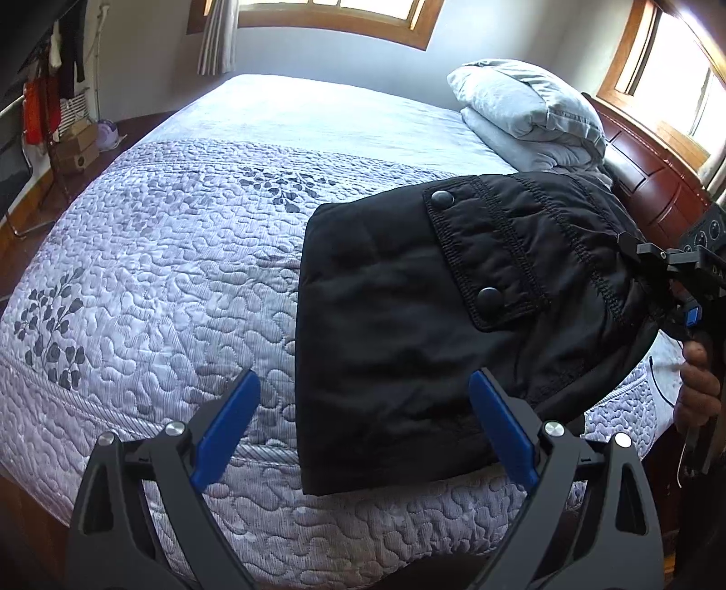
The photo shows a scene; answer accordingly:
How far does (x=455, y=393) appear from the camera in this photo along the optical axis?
0.517 feet

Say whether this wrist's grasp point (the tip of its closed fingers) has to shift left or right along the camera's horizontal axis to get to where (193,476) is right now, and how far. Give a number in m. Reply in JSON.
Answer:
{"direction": "left", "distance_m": 0.048}

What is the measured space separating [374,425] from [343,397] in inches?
0.99

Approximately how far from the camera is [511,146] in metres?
0.89

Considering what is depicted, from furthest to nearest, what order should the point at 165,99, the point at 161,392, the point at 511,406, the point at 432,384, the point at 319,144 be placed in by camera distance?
the point at 165,99 > the point at 319,144 > the point at 161,392 > the point at 432,384 > the point at 511,406

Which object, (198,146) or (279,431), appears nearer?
(279,431)

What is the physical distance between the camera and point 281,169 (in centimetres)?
49.7

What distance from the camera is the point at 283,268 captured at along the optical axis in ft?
1.08

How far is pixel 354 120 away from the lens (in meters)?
0.82

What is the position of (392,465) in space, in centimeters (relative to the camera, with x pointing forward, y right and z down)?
(14.9, 1.7, 10.2)

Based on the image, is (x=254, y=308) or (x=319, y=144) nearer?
(x=254, y=308)

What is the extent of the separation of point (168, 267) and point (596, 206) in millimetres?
459

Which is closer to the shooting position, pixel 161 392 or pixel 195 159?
pixel 161 392

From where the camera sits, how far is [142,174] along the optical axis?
396mm

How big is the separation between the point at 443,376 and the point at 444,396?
0.48 inches

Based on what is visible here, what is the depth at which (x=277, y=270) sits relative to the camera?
32.5cm

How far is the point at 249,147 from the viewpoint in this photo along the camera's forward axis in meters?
0.55

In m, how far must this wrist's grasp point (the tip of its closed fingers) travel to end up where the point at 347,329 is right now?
0.05

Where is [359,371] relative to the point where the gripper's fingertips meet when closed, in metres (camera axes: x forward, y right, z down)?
(0.036, -0.003, 0.009)

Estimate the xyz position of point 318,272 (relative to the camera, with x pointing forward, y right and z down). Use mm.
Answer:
(202, -34, -20)

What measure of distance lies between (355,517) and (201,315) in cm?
25.0

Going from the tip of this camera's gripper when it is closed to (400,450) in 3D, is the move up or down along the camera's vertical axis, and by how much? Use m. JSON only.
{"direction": "down", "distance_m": 0.056}

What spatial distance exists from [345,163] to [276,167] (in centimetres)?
16.5

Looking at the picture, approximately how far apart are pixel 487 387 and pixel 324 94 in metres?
1.27

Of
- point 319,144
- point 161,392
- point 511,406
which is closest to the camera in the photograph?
point 511,406

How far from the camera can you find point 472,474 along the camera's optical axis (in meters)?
0.24

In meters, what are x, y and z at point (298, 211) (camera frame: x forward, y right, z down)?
(0.420, -0.106, -0.139)
